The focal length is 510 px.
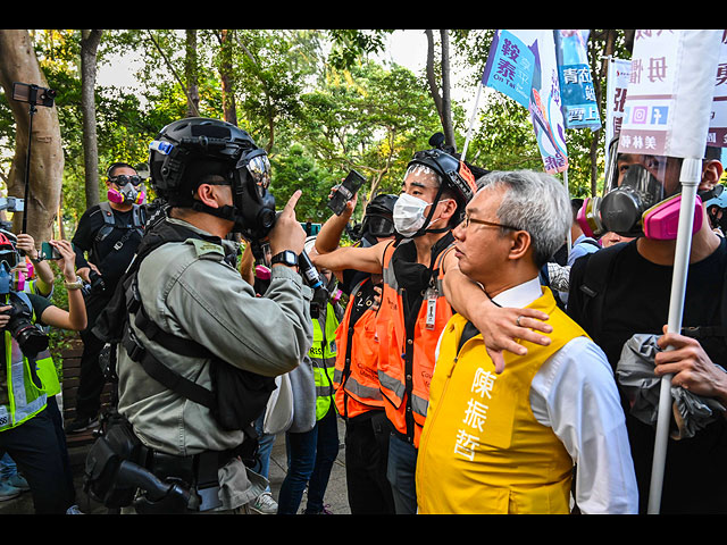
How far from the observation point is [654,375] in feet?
5.52

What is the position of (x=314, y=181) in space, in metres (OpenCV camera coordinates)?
(-2.35, -4.35, 24.17)

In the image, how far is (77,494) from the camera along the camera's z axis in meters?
4.20

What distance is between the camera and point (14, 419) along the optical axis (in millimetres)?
2992

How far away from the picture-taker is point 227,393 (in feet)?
6.10

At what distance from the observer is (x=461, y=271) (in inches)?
75.2

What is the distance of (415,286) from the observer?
265 cm

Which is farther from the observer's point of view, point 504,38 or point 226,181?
point 504,38

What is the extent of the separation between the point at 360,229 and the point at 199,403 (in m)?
2.49

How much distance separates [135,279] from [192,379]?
452mm

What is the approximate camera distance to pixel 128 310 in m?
1.94

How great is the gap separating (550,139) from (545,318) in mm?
3203

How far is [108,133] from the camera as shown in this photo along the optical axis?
13.1 m

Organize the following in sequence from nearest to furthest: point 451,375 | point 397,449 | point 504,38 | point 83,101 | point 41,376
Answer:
point 451,375 → point 397,449 → point 41,376 → point 504,38 → point 83,101

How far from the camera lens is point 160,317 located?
182 cm

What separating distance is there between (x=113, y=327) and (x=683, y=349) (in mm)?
2062

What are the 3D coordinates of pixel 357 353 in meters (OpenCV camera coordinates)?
(-0.04, 0.51, 3.19)

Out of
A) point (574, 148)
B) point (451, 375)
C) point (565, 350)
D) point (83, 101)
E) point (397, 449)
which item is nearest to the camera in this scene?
point (565, 350)

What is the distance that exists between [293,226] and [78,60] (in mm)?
17033

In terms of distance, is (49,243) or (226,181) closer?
(226,181)

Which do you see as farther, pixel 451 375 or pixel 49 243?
pixel 49 243

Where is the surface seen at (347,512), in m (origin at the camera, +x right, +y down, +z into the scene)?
(-0.14, 2.03, 4.28)

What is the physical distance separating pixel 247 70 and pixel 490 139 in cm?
634
